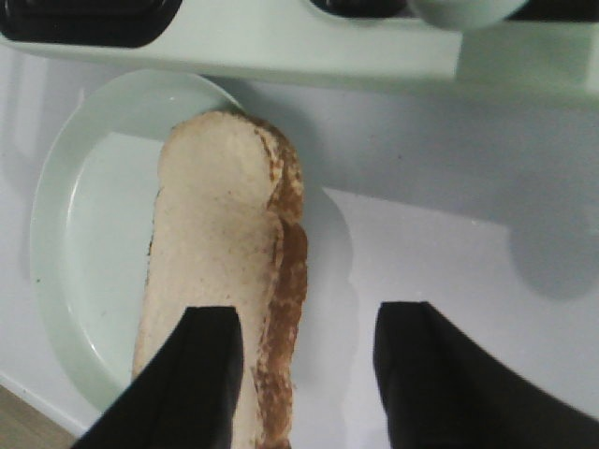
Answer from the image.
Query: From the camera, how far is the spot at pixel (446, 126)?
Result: 190 millimetres
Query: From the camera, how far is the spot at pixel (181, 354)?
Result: 96 millimetres
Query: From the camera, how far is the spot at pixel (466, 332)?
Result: 183 millimetres
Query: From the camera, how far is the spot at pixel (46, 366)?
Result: 314 millimetres
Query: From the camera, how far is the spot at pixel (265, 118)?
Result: 230 millimetres
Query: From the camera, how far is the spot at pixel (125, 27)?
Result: 199 millimetres
